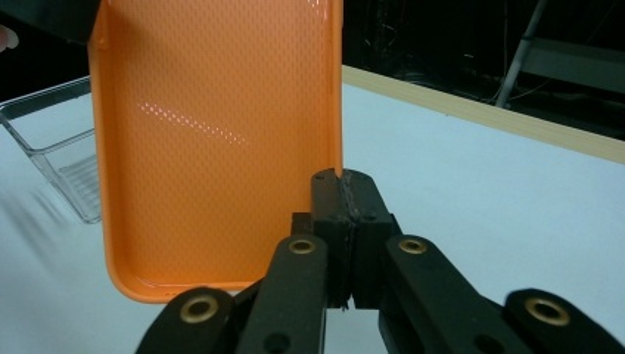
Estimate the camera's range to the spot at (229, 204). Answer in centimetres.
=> The camera is 11.1cm from the spot at (229, 204).
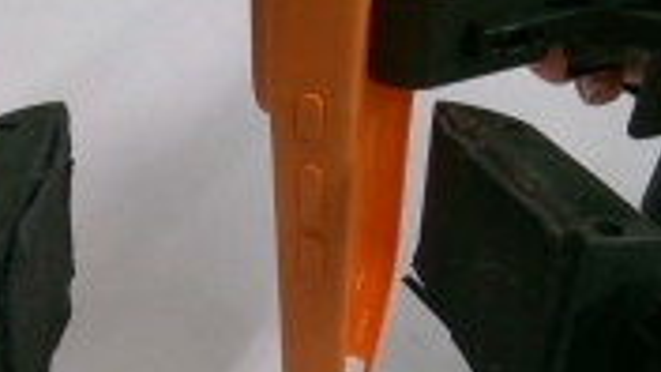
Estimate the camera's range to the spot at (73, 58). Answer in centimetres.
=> The camera is 32.9cm from the spot at (73, 58).
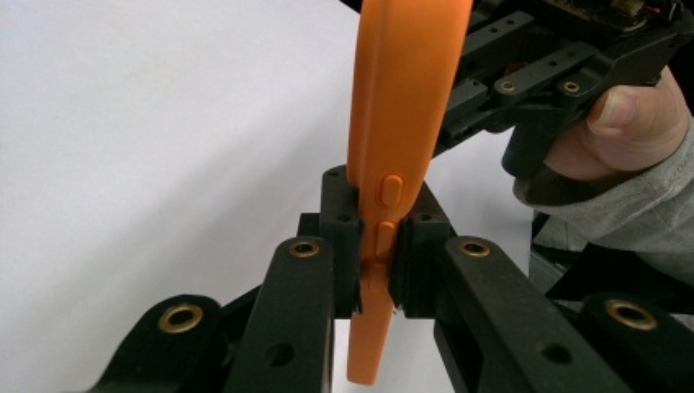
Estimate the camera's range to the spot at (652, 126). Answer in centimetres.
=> The camera is 16.8cm from the spot at (652, 126).
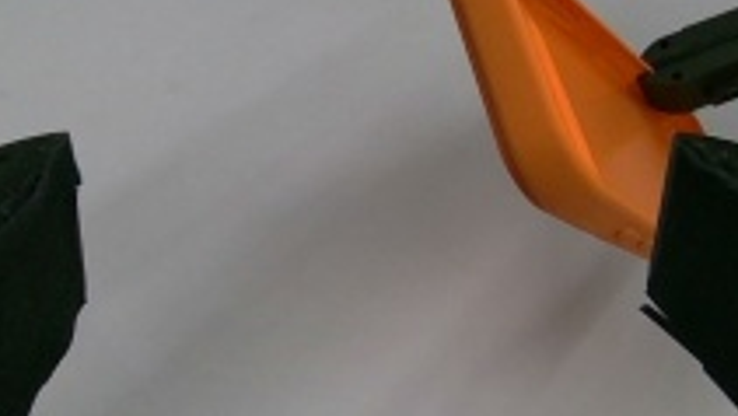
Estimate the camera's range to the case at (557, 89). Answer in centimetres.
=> The camera is 15.3cm from the case at (557, 89).
